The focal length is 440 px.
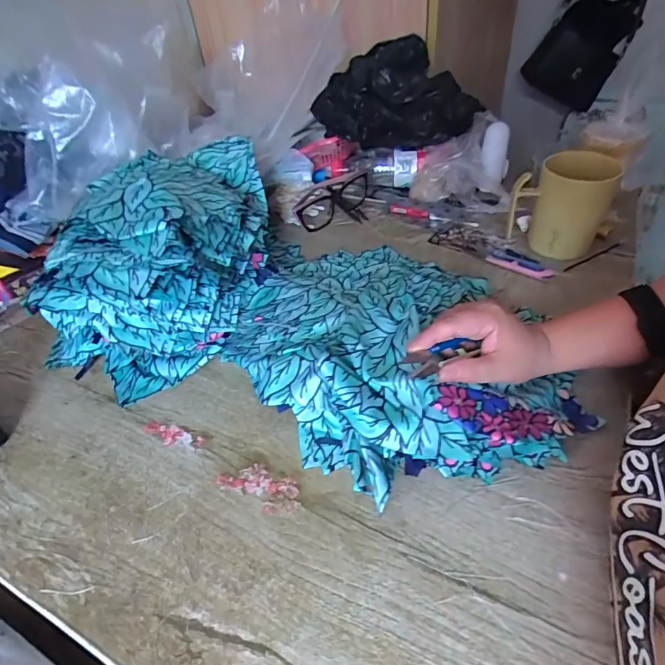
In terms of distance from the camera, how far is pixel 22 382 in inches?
18.40

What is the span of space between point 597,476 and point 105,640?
1.242 feet

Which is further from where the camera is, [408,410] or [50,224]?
[50,224]

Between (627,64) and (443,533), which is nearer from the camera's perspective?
(443,533)

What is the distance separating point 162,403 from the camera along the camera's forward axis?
0.434m

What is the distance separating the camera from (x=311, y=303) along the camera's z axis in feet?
1.512

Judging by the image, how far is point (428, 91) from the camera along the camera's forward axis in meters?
0.624

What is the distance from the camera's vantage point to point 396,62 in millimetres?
675

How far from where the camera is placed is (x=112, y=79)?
0.542 m

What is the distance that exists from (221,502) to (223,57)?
755mm

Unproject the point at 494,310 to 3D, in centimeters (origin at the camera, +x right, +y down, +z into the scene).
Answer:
(13.5, -1.8, 36.3)

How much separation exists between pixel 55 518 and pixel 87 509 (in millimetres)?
25

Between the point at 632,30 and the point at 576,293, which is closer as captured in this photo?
the point at 576,293

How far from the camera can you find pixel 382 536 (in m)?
0.329

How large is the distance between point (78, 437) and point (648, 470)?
0.458m

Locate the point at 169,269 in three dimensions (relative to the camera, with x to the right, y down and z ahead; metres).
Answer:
(-0.157, -0.061, 0.423)

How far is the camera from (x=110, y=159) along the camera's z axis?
577 mm

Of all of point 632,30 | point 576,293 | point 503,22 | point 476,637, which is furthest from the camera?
point 632,30

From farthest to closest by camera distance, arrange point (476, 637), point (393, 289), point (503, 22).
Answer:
point (503, 22) → point (393, 289) → point (476, 637)

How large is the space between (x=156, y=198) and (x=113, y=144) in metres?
0.175

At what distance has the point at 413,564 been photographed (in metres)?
0.313

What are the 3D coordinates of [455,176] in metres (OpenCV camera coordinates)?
(0.178, -0.227, 0.635)

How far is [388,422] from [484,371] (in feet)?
0.296
